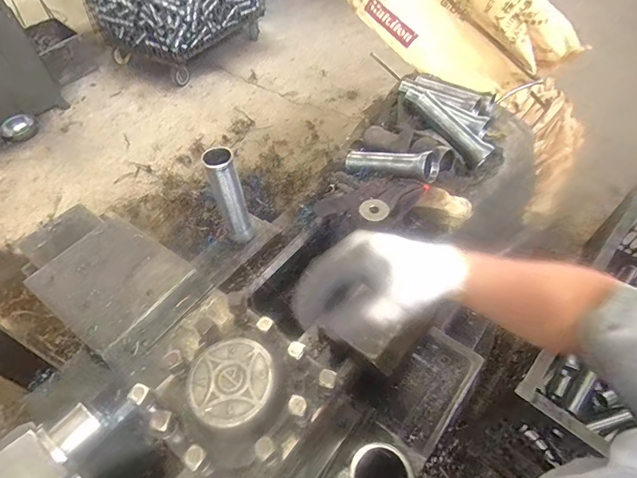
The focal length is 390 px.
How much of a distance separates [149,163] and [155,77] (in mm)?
753

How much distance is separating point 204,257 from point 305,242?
0.643 ft

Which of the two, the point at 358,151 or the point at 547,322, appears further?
the point at 358,151

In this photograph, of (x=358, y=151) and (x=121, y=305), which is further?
(x=358, y=151)

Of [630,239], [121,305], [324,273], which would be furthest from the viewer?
[630,239]

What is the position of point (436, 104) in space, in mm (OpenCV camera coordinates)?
(244, -280, 819)

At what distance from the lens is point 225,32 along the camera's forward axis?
257.5 cm

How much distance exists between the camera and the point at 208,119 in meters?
2.311

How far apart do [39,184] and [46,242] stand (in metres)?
1.737

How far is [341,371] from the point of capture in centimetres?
51.6

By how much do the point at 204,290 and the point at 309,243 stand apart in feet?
0.762

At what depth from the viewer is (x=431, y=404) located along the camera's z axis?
556mm

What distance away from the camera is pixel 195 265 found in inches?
28.50

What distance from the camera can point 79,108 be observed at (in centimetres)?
241.4

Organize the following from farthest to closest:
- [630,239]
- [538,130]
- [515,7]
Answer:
1. [630,239]
2. [538,130]
3. [515,7]

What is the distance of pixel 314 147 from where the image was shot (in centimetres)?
215.6

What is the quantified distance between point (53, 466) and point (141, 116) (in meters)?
2.387

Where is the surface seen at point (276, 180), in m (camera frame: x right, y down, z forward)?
(-0.215, -0.294, 2.000)

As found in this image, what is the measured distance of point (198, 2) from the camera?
2.359 meters

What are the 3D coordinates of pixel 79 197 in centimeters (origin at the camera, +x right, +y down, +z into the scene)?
(-120.5, -21.1, 199.4)

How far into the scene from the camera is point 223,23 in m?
2.523

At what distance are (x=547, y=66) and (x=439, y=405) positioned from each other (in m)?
1.009

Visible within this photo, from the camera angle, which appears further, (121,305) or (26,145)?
(26,145)
